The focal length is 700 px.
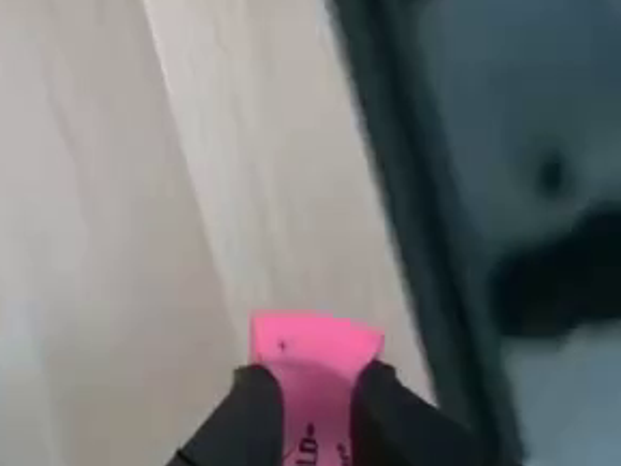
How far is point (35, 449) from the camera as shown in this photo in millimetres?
158

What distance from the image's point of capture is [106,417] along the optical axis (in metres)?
0.16

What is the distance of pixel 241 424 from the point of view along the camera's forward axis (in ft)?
0.27

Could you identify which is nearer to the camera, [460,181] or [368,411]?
[368,411]

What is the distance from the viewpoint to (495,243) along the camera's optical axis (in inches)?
7.16

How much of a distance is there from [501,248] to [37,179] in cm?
11.6

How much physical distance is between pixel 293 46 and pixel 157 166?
4.5 cm

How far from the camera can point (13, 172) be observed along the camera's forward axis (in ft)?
0.53

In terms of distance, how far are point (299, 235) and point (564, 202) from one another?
0.07m

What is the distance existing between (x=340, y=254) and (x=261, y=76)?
4.8cm

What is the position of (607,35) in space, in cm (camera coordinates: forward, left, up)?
(19.0, -7.6, 5.1)

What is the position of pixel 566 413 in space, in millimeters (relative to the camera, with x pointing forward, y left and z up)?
(183, -66, -47)

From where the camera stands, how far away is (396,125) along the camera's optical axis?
0.18 meters

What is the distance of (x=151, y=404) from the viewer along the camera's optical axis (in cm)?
16.4

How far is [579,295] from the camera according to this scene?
185 mm

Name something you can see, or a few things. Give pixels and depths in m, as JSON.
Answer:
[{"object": "pink eraser", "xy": [308, 415], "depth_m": 0.105}]

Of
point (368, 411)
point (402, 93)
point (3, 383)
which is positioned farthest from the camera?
point (402, 93)

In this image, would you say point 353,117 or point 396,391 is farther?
point 353,117
